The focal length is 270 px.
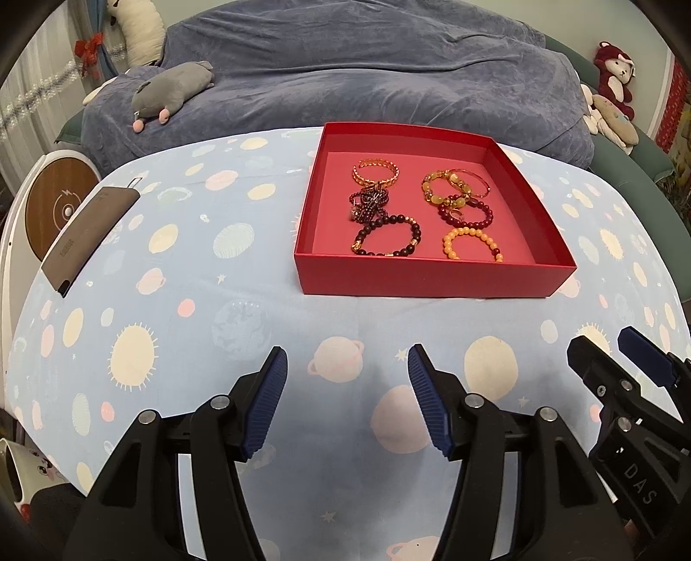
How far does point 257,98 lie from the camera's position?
0.709 metres

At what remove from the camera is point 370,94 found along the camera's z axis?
2.271 ft

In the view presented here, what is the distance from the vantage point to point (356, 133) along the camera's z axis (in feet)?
1.052

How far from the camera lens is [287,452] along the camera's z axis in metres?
0.148

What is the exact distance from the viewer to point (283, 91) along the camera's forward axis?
70.9cm

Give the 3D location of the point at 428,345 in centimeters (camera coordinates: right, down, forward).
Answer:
(6.2, 5.0, 19.0)

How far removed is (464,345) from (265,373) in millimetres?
158

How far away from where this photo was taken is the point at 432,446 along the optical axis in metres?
0.147

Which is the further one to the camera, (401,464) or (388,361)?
(388,361)

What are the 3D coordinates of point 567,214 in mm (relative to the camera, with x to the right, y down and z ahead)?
(333, -99, 287)

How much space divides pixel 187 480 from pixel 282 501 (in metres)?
0.076

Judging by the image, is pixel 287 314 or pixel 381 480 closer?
pixel 381 480

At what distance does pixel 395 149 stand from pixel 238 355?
12.69 inches

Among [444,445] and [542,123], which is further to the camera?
[542,123]

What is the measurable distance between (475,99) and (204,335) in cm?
103.2

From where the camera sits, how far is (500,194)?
29.6 centimetres

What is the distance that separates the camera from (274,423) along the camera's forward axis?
160 millimetres

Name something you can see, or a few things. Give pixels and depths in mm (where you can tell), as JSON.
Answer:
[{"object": "gold chain bracelet", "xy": [375, 169]}, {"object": "brown pouch", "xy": [89, 235]}, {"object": "mug", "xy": [17, 479]}, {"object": "shallow red box", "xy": [432, 283], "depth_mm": 194}, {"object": "dark bead bracelet", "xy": [387, 237]}, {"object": "blue-covered sofa", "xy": [346, 74], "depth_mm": 781}]
